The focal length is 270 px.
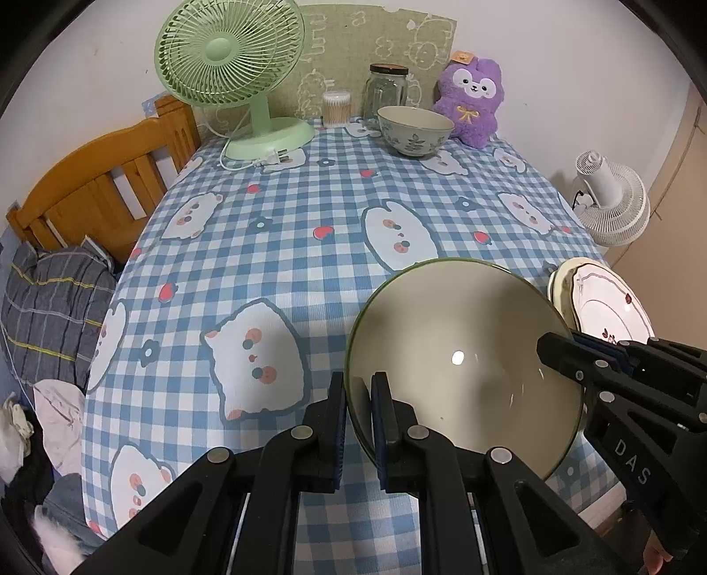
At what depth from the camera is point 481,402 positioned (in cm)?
15.4

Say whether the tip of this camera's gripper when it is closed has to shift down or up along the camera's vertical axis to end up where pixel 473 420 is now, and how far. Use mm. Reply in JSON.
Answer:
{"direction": "down", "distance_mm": 35}

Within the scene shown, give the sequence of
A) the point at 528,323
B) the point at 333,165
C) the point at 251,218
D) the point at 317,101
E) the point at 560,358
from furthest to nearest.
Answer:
the point at 317,101
the point at 333,165
the point at 251,218
the point at 528,323
the point at 560,358

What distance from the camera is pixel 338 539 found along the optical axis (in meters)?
0.14

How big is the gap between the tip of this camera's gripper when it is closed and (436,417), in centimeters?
6.4

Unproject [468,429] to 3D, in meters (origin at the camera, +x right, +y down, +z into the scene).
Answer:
(0.070, 0.075, 0.149)

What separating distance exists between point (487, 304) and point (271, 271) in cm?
19.7

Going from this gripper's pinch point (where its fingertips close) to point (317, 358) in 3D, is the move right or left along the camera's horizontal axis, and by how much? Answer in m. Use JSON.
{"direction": "left", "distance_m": 0.030}

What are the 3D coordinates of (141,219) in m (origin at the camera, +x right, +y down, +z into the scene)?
(-0.637, -0.267, 0.585)

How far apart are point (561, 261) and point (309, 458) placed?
0.38 m

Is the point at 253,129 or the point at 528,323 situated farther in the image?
the point at 253,129

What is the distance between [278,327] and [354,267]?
0.09m

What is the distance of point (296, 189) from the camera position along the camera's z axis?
0.33m

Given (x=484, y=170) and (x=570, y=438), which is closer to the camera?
(x=570, y=438)

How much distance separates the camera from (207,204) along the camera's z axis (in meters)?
0.31

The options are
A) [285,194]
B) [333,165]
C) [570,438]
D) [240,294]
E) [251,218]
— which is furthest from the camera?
[333,165]

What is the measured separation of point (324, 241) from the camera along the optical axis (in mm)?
278

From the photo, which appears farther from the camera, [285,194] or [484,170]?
[484,170]

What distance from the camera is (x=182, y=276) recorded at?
0.25 m

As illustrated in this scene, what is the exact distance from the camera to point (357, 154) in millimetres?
388

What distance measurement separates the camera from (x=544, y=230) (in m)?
0.32

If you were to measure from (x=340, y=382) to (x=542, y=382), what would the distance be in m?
0.12

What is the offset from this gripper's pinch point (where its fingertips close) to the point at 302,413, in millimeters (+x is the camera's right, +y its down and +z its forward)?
(-40, 42, 57)

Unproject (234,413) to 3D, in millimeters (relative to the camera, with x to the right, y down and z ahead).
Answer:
(-94, 80, 183)

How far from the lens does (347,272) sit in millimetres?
257

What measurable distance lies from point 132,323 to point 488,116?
2.183 ft

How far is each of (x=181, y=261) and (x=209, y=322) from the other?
0.325ft
